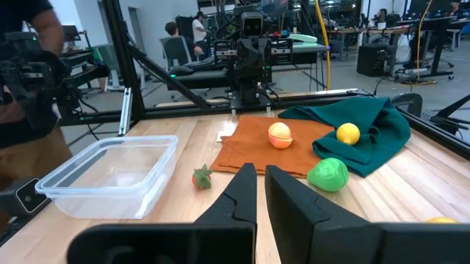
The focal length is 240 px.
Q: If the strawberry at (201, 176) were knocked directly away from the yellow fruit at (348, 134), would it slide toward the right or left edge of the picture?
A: left
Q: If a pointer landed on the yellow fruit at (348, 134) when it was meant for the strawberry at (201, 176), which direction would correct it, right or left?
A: left
